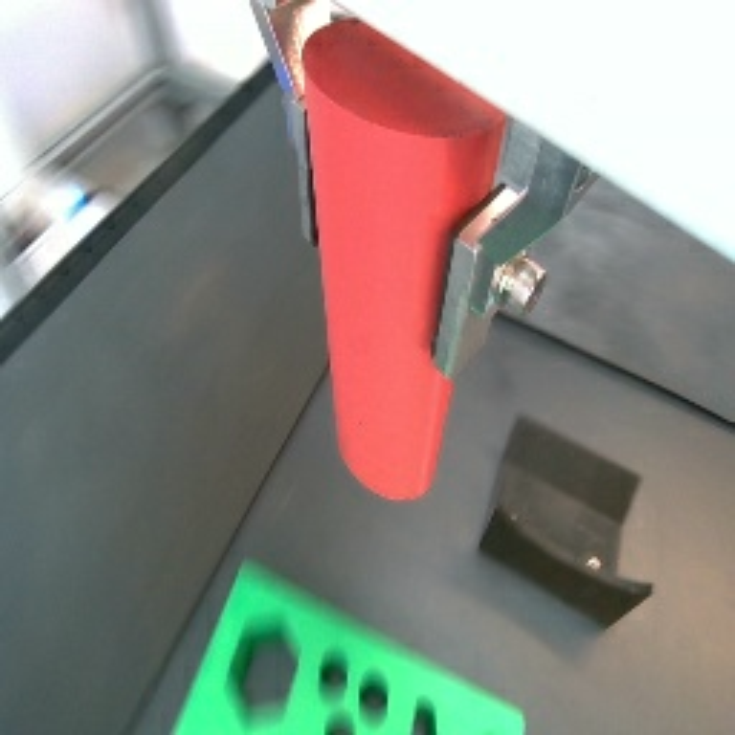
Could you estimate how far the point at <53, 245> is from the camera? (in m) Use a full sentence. The range from the camera to the point at <53, 245> is 0.468 meters.
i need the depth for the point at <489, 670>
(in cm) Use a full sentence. The point at <489, 670> sits 37.6 centimeters from the camera.
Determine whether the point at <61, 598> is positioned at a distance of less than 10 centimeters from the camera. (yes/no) No
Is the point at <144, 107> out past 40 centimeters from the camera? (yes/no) Yes
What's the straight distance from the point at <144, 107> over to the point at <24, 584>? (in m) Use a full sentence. The straight-line distance between the point at <144, 107> and the point at <24, 584> is 0.661 meters.
